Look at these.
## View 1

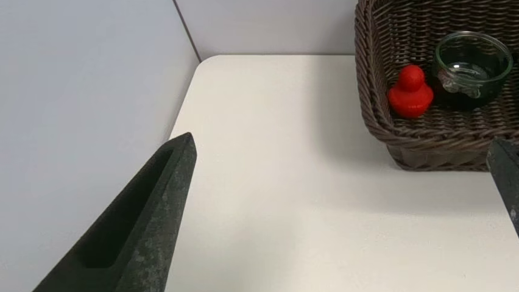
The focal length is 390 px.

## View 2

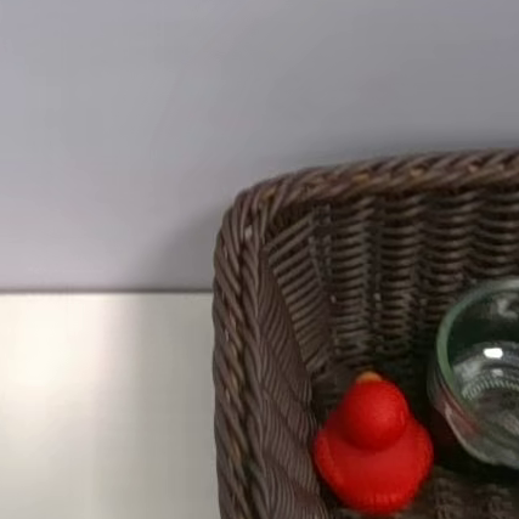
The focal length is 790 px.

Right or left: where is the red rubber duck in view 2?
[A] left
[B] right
[B]

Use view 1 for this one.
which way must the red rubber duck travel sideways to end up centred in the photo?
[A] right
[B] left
[B]

